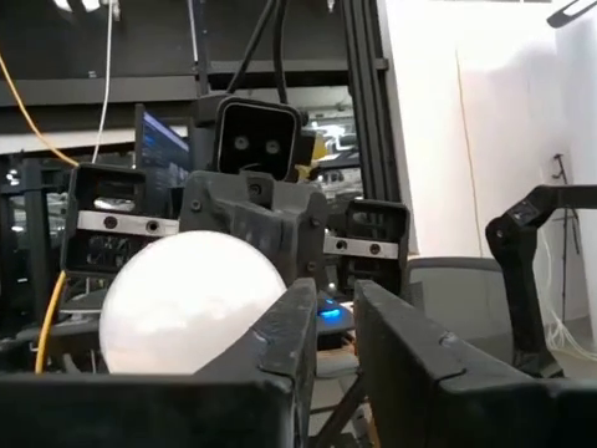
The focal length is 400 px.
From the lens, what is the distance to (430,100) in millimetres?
2774

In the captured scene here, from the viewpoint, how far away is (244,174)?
209 millimetres

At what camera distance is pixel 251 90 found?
9.733 ft

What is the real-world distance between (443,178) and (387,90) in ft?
2.36

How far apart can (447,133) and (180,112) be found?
1903 mm

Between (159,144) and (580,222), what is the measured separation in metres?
3.18

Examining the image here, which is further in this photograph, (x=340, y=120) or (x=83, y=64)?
(x=340, y=120)

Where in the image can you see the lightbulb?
(185, 299)

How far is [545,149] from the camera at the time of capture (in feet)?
9.72

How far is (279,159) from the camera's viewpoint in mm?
233

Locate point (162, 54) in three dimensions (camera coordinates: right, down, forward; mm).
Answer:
(-976, -1214, 2850)

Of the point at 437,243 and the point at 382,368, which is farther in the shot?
the point at 437,243

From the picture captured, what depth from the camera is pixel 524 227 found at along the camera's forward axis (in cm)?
67.7

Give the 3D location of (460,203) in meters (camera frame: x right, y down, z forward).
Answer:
(1.128, -0.142, 2.827)

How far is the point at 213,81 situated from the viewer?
2.92 m

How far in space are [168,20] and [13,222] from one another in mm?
1840

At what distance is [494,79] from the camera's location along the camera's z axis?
112.92 inches
